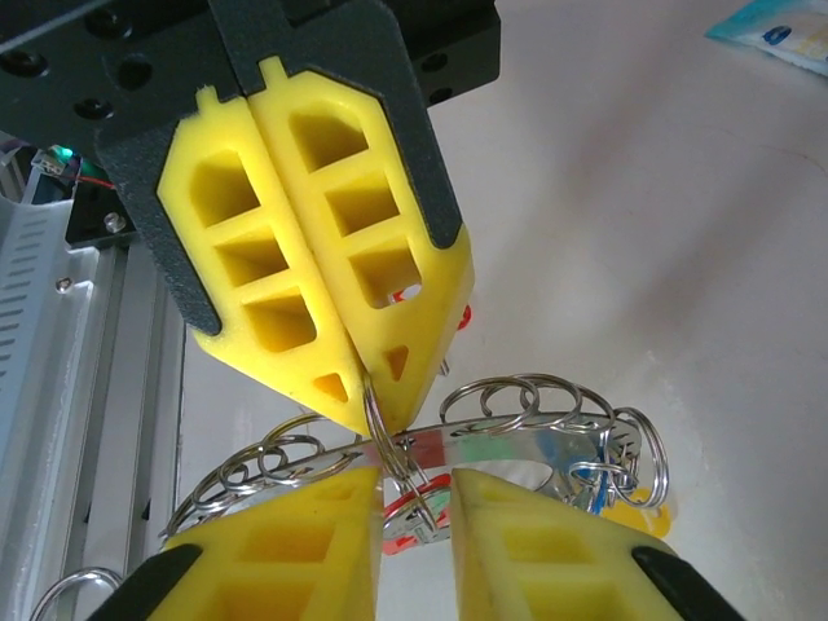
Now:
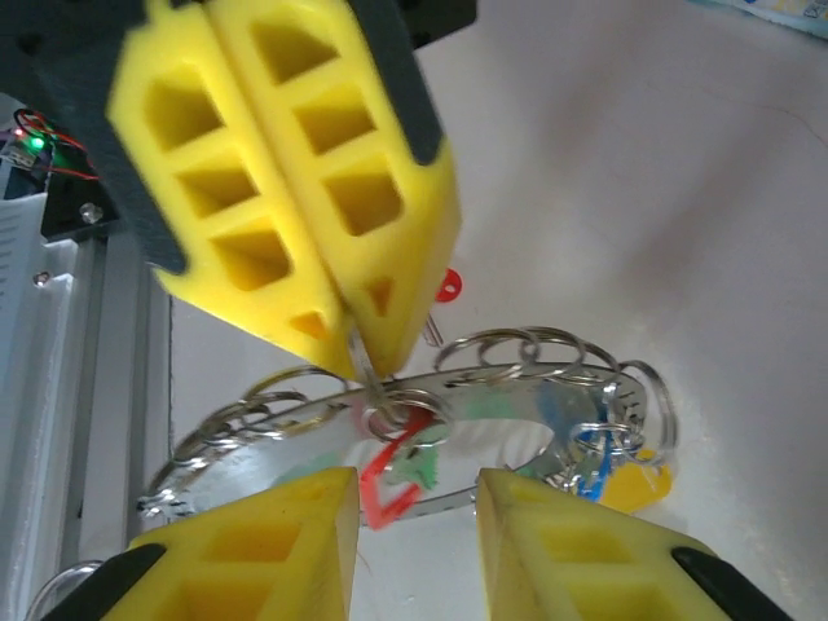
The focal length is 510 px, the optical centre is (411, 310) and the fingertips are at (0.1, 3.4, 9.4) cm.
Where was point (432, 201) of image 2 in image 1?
[448, 279]
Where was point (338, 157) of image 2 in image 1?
[363, 237]
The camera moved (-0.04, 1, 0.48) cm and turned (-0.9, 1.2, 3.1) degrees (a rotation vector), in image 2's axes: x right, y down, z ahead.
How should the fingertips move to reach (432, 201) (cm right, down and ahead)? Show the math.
Same point in image 1: (448, 279)
Lens distortion: small
With the camera's turn undone = (448, 279) rotated by (0.9, -1.2, -3.1) degrees = (435, 269)
Parallax in y = 269 - 201 = 68 px
Pixels from centre = 269 - 310 = -41 px
Depth = (focal length * move down - pixels from centre * move ahead) / parallax = (510 * 1 - (-41) * 0.48) / 68 = (510 - (-19.68)) / 68 = 529.68 / 68 = 7.8 cm
Right of the camera = (x - centre x) * depth / focal length = (432 - 411) * 7.8 / 510 = 0.3 cm
Down from the camera = (y - centre y) * depth / focal length = (201 - 310) * 7.8 / 510 = -1.7 cm
Offset = (right, down, depth) - fingertips = (0.3, -1.7, 7.8) - (0.1, 3.4, 9.4) = (0.2, -5.1, -1.6) cm
Between the fingers? no
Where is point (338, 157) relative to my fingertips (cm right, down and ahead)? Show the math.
Same point in image 1: (363, 237)
Lens distortion: small
With the camera's turn undone = (363, 237) rotated by (0.9, -1.2, -3.1) degrees = (348, 232)
Parallax in y = 232 - 157 = 75 px
Pixels from centre = 232 - 310 = -78 px
Depth = (focal length * move down - pixels from centre * move ahead) / parallax = (510 * 1 - (-78) * 0.48) / 75 = (510 - (-37.44)) / 75 = 547.44 / 75 = 7.3 cm
Right of the camera = (x - centre x) * depth / focal length = (338 - 411) * 7.3 / 510 = -1.0 cm
Down from the camera = (y - centre y) * depth / focal length = (157 - 310) * 7.3 / 510 = -2.2 cm
Offset = (right, down, depth) - fingertips = (-1.0, -2.2, 7.3) - (0.1, 3.4, 9.4) = (-1.1, -5.6, -2.1) cm
Between the fingers? no
